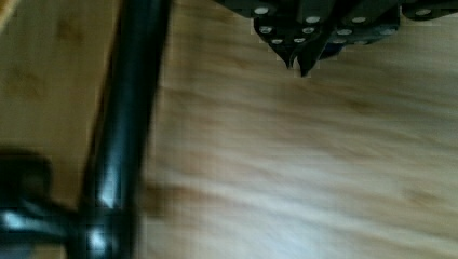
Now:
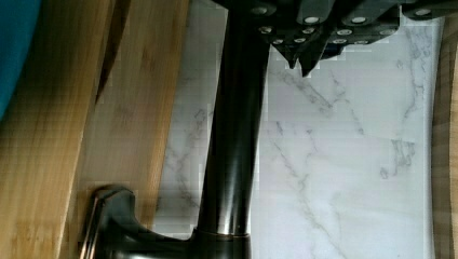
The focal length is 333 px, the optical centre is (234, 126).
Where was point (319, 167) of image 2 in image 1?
out of view
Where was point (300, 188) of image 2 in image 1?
out of view
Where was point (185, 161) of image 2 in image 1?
out of view
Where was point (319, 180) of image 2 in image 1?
out of view
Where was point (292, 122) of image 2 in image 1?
out of view
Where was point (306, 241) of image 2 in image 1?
out of view
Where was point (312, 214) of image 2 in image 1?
out of view
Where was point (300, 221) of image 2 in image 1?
out of view
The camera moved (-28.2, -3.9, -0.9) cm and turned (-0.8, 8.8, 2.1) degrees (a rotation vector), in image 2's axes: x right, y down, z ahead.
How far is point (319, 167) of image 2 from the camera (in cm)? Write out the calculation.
Same point in image 1: out of view, so can't triangulate
Depth by eye ≈ 22.5 cm
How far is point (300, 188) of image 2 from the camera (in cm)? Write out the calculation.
Same point in image 1: out of view, so can't triangulate
Depth by eye ≈ 22.3 cm
